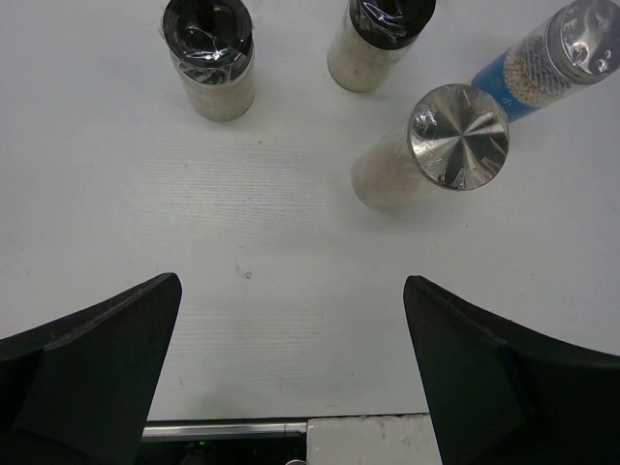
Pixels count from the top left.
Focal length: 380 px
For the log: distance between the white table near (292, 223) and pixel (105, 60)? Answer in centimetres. 23.2 cm
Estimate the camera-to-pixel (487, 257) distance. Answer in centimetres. 39.5 cm
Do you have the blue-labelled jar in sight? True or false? true
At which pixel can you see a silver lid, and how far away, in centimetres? (441, 145), 23.0 cm
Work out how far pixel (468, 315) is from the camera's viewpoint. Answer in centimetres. 9.9 cm
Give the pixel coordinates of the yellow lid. not in view
